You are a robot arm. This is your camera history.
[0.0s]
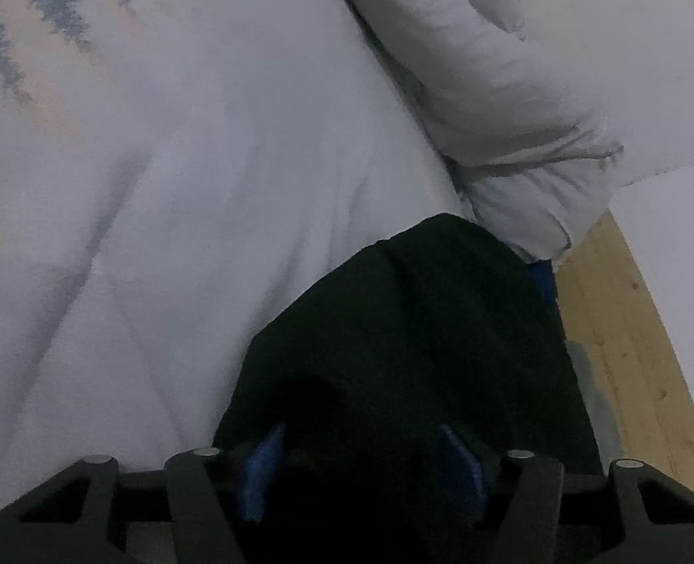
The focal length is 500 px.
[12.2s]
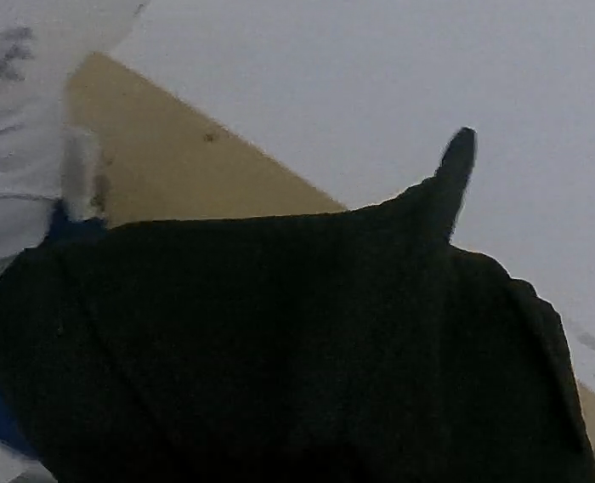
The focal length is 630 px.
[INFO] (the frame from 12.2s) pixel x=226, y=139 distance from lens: 47.7 inches
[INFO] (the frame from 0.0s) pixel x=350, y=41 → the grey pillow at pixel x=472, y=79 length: 9.3 inches
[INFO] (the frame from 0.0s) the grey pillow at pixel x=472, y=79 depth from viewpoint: 25.2 inches
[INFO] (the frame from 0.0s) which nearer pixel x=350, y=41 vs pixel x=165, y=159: pixel x=165, y=159
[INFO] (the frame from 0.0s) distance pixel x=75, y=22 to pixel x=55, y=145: 1.8 inches
